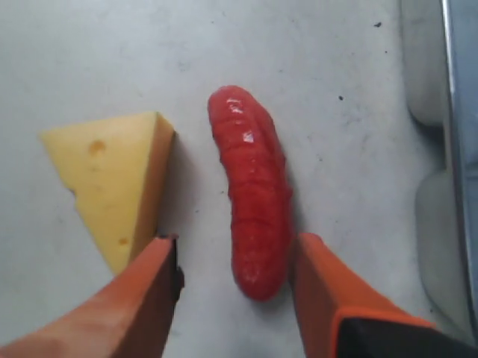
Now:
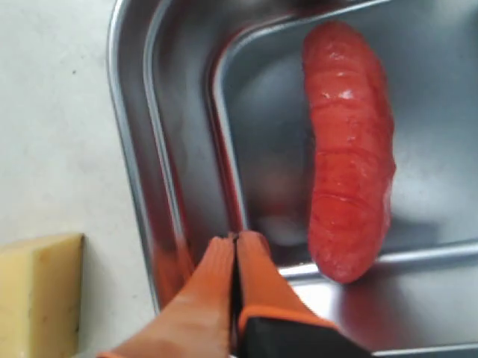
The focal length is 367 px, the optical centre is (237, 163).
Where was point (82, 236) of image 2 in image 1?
[174, 132]
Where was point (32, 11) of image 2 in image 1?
out of view
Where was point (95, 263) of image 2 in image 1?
[183, 161]
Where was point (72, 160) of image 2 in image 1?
[167, 61]
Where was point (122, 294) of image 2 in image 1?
[209, 191]
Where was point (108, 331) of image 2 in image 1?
[191, 231]
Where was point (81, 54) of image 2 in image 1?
out of view
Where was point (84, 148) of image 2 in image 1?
[181, 49]
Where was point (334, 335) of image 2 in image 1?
on the gripper
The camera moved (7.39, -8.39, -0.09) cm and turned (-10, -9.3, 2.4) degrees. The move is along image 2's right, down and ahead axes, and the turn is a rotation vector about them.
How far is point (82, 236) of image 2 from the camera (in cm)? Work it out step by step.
Match in image 1: (174, 132)
Lens distortion: small
With the camera's turn undone = (174, 132) rotated by (10, 9.3, -2.4) degrees = (231, 68)
Shift in y = 68 − 236 = -168 px
Pixels from centre = 68 − 163 = -95 px
Depth = (focal length × move down − pixels from centre × move ahead) / shift = (367 × (-8.39) − (-95) × (-0.09)) / (-168) = (-3079.13 − 8.55) / (-168) = -3087.68 / (-168) = 18.4 cm
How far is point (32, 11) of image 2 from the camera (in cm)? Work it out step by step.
Match in image 1: out of view, so can't triangulate
Depth ≈ 18.3 cm
